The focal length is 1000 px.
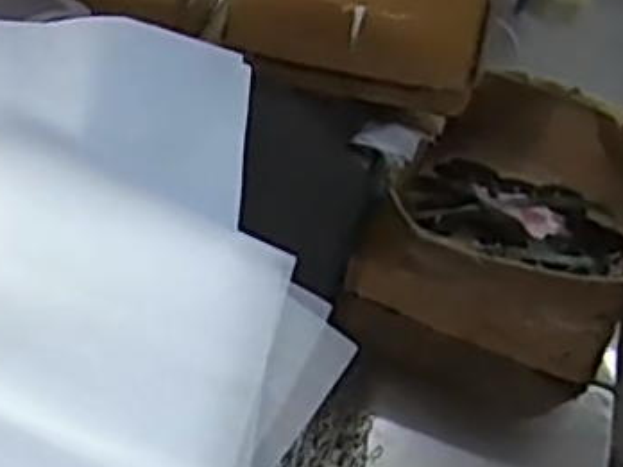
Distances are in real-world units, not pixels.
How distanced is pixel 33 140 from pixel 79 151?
3.6 cm

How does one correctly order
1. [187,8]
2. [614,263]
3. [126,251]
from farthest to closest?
[614,263] → [187,8] → [126,251]

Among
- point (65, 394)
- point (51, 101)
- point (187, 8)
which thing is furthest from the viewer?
point (187, 8)

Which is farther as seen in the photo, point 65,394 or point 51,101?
point 51,101

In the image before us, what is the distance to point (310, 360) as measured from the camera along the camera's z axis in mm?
653

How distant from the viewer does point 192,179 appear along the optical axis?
73.7 centimetres

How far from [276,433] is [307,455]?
0.229 meters

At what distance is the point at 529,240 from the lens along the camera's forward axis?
1171 millimetres

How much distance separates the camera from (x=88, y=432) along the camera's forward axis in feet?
1.995

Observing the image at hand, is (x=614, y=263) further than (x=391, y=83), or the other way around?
(x=614, y=263)

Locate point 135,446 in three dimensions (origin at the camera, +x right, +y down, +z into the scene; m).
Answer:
(-0.108, 0.131, 0.609)

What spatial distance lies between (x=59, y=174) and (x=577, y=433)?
58.6 cm

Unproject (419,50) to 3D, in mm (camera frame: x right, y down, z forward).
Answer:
(102, -175, 985)

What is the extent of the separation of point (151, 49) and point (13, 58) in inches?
4.46

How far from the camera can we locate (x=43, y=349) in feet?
2.080

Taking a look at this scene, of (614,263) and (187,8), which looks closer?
(187,8)

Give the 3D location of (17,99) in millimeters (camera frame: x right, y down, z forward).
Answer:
(-228, -105, 759)

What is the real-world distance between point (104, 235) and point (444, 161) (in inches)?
29.53

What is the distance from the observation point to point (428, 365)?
3.546ft

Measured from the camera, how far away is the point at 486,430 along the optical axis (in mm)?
1071

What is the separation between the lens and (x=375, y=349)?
109.3 centimetres

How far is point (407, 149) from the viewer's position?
3.453 ft

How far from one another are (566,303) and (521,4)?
1258 mm
